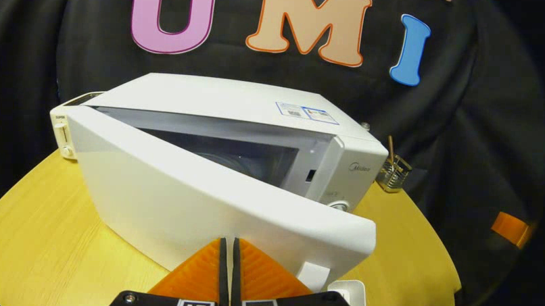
Query: How far into the scene is the surface at <63, 137>, counting from the camera? No need to be exact.
Result: 36 centimeters.
Query: Which sits closer to the camera, the surface at <102, 97> or the surface at <199, 303>, in this frame?
Result: The surface at <199, 303>.
Query: Give me the depth of the surface at <320, 51>. No need to be exact.
Result: 52 centimeters.
